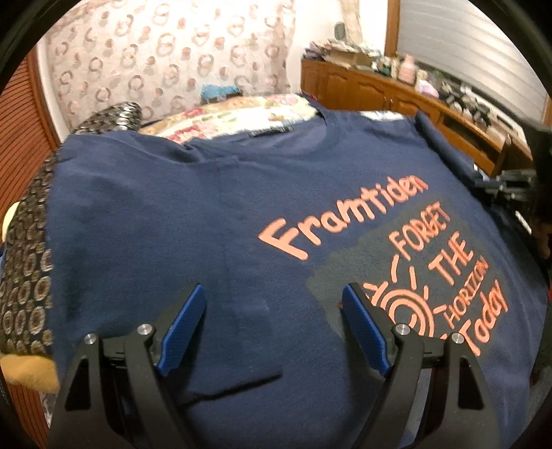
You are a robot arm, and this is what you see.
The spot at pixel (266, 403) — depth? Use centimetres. About 8.0 centimetres.
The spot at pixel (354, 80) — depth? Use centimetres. About 123.8 centimetres.
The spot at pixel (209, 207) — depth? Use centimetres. About 15.8 centimetres.
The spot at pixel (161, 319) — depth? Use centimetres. About 7.4 centimetres.
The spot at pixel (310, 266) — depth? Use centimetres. About 13.4 centimetres.
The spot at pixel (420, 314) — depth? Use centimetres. About 10.7 centimetres.
